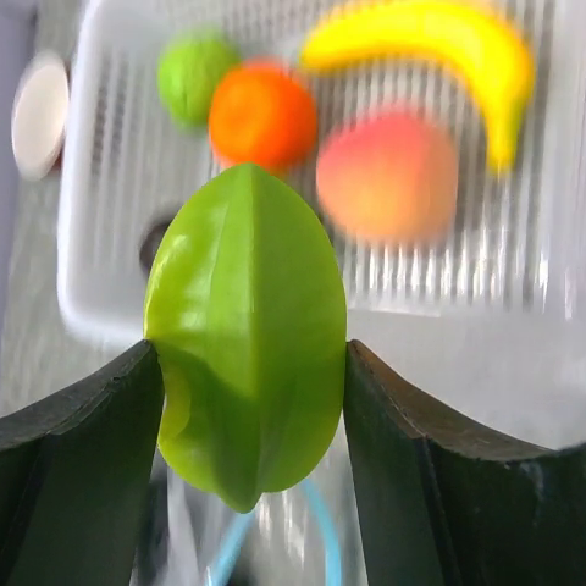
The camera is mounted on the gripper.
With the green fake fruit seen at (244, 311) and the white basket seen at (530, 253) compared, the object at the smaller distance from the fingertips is the green fake fruit.
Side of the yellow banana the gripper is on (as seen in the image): left
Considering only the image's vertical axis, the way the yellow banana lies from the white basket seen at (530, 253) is up.
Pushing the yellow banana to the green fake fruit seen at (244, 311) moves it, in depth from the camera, closer
